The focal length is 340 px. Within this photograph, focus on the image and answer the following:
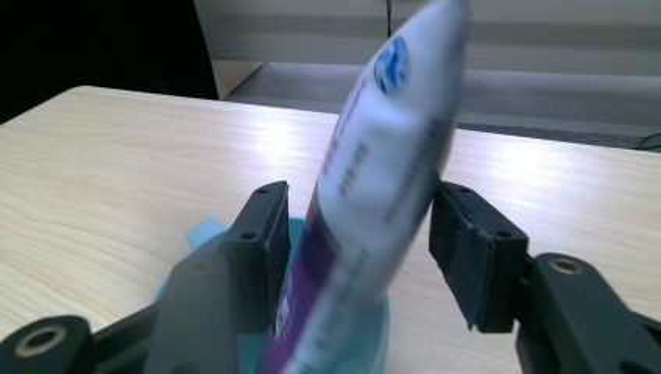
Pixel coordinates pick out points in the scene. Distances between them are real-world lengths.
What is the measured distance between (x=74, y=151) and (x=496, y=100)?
1.520 meters

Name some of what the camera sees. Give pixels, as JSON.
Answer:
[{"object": "teal mug", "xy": [198, 234]}]

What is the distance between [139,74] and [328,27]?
784 mm

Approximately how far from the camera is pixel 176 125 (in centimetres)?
42.6

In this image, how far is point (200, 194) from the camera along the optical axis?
32.3cm

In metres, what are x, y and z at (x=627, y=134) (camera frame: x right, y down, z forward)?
(1.082, -0.189, 1.223)

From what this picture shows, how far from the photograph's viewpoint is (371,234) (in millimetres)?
79

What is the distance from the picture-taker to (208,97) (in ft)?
4.642

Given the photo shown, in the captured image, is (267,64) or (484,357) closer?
(484,357)

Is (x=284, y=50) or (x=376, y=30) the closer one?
(x=376, y=30)

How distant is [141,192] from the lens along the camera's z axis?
33.7 cm

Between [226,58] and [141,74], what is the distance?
16.59 inches

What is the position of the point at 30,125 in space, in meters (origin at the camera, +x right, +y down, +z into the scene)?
(-0.427, -0.087, 0.479)

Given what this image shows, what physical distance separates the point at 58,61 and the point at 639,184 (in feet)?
4.846

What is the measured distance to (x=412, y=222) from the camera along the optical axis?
0.258 ft

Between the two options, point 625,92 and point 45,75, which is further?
point 625,92

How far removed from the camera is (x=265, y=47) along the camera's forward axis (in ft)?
5.020

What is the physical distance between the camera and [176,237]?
28.5cm
